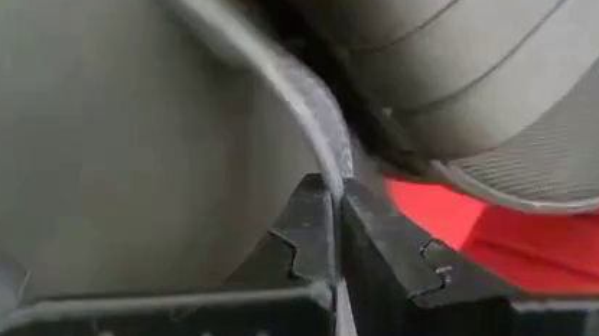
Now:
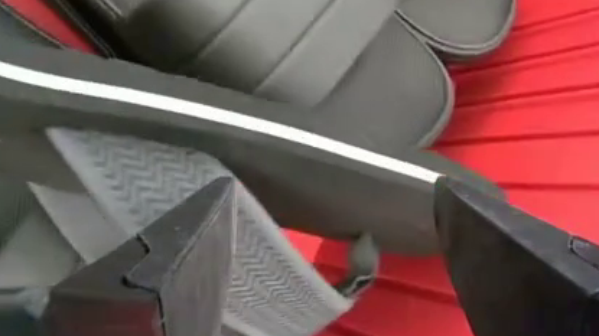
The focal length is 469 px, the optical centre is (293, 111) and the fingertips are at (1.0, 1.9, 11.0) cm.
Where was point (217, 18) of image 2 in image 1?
[430, 1]
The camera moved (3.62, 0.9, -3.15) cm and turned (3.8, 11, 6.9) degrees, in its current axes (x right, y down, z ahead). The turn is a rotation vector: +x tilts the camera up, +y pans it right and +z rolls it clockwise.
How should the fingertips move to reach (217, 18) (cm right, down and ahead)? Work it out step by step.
In image 1: (430, 1)
Lens distortion: small
Corrected for the turn = (430, 1) rotated by (-3.8, -11, -6.9) degrees = (324, 27)
Disparity in x = 324 - 217 = 107 px
Pixels from centre = 324 - 293 = 31 px
Depth = (focal length × move right - pixels from centre × move ahead) / disparity = (469 × 3.62 - 31 × (-3.15)) / 107 = (1697.78 - (-97.65)) / 107 = 1795.43 / 107 = 16.8 cm
Right of the camera = (x - centre x) × depth / focal length = (217 - 293) × 16.8 / 469 = -2.7 cm
Down from the camera = (y - centre y) × depth / focal length = (18 - 111) × 16.8 / 469 = -3.3 cm
Offset = (right, down, depth) - fingertips = (-2.7, -3.3, 16.8) - (1.0, 1.9, 11.0) = (-3.7, -5.2, 5.8) cm
Is that point where the fingertips would close? no
